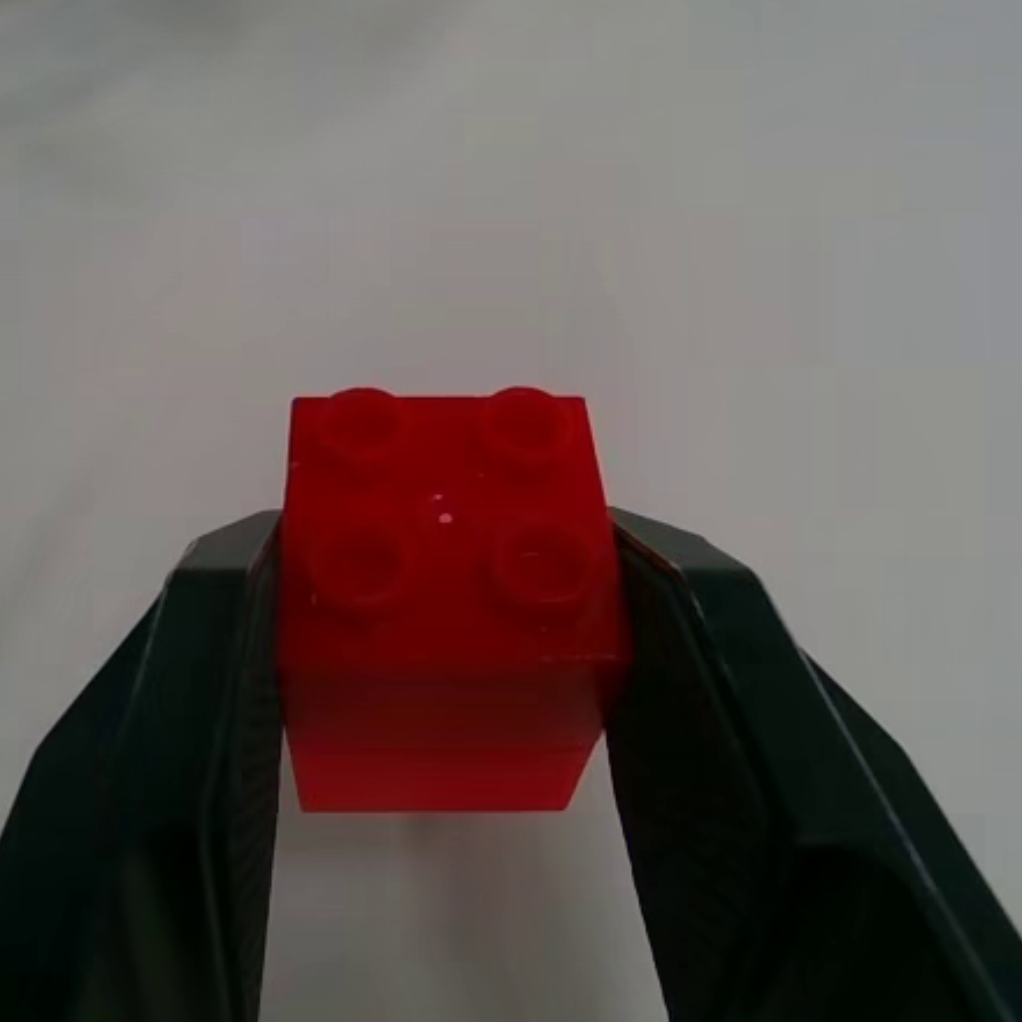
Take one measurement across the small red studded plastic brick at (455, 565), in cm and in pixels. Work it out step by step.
True span ≈ 4.5 cm
Endpoints: (455, 396), (455, 811)
Span in the image = 811 − 396 = 415 px
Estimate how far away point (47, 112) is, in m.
0.252
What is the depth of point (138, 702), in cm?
6.4
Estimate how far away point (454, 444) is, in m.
0.091
